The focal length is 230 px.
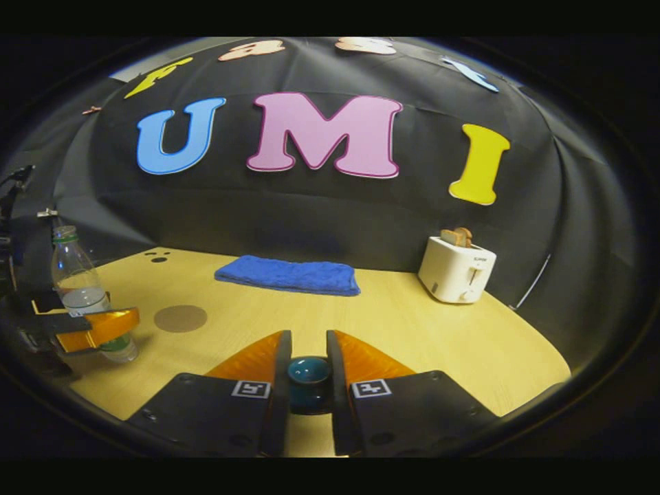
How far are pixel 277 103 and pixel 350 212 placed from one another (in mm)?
397

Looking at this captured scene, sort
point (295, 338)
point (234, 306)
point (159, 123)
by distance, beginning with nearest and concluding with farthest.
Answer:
point (295, 338) < point (234, 306) < point (159, 123)

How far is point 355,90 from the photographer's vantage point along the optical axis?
0.438 metres

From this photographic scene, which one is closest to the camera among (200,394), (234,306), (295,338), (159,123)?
(200,394)

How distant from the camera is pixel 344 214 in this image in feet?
1.888

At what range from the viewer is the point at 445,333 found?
0.337 m

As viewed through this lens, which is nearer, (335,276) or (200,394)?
(200,394)

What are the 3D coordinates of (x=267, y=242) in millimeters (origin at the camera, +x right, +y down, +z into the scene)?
(-179, -17, 616)

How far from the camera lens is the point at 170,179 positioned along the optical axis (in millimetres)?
523

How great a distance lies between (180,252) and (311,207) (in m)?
0.502

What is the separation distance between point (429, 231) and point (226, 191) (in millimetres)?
588

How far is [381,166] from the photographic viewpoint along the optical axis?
512 mm

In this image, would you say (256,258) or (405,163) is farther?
(256,258)

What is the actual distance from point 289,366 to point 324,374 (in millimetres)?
20

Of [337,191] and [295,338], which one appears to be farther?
[337,191]

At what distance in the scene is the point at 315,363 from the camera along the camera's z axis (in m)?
0.104

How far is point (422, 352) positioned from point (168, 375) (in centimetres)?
36.3

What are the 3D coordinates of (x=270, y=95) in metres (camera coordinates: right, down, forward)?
(-0.145, -0.473, 0.445)

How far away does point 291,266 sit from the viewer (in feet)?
1.902

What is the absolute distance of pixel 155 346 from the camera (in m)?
0.216

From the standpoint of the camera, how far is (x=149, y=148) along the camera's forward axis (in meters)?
0.466

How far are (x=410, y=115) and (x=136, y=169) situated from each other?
89.3cm

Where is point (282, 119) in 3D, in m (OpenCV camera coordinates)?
(-0.114, -0.379, 0.474)
